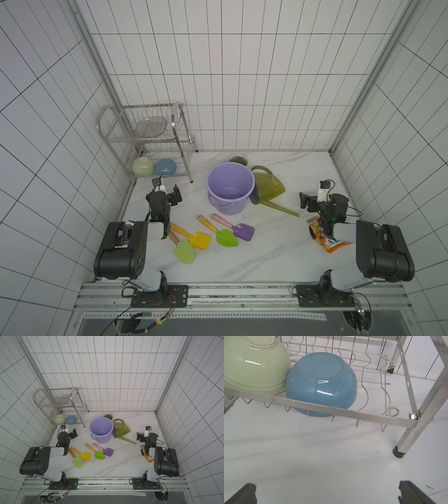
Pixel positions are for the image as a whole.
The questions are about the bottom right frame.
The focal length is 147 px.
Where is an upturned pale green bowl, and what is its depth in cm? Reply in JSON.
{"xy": [251, 361], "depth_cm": 18.4}
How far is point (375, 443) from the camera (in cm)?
22.9
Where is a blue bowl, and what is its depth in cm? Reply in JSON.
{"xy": [321, 384], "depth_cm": 18.3}
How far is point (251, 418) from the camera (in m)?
0.25
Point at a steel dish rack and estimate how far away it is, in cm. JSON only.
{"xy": [332, 408], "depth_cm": 17.6}
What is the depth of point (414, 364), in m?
0.36
